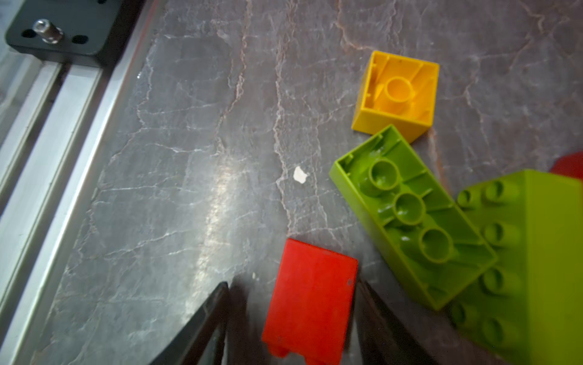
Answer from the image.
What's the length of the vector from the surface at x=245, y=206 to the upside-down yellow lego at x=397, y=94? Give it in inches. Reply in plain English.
Measured point to point, the surface at x=245, y=206 and the upside-down yellow lego at x=397, y=94 are 3.7 in apart.
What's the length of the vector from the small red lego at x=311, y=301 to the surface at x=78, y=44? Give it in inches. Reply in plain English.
Measured point to point, the small red lego at x=311, y=301 and the surface at x=78, y=44 are 7.6 in apart.
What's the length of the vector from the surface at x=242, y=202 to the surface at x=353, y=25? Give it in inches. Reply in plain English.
Measured point to point, the surface at x=242, y=202 and the surface at x=353, y=25 are 5.1 in apart.
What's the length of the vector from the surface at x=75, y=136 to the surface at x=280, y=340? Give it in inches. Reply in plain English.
Measured point to point, the surface at x=75, y=136 and the surface at x=280, y=340 are 6.1 in apart.
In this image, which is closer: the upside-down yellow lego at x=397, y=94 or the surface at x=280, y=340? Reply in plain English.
Of the surface at x=280, y=340 and the upside-down yellow lego at x=397, y=94, the one nearer the lens is the surface at x=280, y=340.
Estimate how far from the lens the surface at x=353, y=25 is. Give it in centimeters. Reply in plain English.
From the viewpoint of this photo, the surface at x=353, y=25 is 13.5 cm away.
